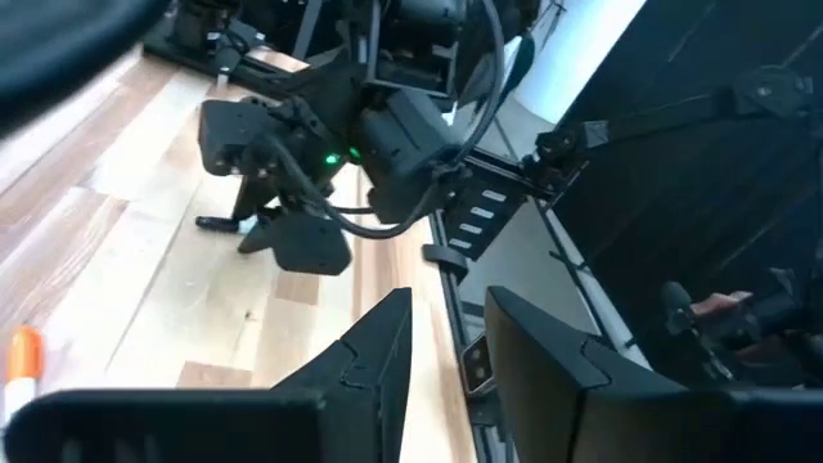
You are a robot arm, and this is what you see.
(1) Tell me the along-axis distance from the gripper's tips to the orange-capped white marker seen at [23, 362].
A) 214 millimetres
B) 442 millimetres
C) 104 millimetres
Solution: C
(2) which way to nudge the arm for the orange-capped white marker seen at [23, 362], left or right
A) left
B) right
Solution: A
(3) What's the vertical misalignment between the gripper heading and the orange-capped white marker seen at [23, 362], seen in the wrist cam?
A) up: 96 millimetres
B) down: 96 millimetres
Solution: B
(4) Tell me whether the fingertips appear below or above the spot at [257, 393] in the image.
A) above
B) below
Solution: A
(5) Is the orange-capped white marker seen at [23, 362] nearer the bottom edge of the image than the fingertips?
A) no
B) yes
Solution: B
